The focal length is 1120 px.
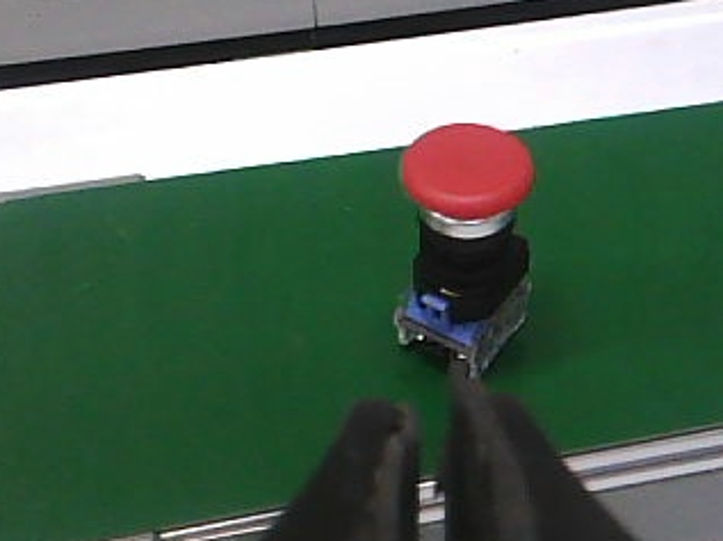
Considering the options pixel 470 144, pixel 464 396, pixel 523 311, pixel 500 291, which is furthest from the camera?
pixel 523 311

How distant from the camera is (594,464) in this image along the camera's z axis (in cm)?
33.5

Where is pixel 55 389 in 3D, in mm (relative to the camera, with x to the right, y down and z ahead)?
(-95, 37, 361)

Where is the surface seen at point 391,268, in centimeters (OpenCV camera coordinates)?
(1.0, -0.1, 38.9)

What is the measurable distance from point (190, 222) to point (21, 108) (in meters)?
0.204

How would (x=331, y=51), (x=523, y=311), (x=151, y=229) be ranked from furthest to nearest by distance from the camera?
1. (x=331, y=51)
2. (x=151, y=229)
3. (x=523, y=311)

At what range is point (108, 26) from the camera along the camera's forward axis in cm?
57.5

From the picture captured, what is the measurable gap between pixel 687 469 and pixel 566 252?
0.086 metres

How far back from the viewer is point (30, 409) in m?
0.357

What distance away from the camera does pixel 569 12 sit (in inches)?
24.15

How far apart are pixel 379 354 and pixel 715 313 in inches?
4.41

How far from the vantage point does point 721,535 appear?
38.1cm

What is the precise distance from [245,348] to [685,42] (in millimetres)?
338

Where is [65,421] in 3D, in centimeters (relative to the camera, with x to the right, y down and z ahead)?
(-9.0, 4.6, 35.3)

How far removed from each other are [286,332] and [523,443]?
0.887 feet

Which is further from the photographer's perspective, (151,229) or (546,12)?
(546,12)

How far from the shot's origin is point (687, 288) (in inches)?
14.76

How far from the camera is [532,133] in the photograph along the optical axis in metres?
0.434

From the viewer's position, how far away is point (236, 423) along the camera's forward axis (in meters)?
0.348

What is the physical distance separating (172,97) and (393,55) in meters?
0.117

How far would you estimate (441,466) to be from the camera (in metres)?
0.339

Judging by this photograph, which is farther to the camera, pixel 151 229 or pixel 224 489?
pixel 151 229

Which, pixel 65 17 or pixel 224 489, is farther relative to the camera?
pixel 65 17
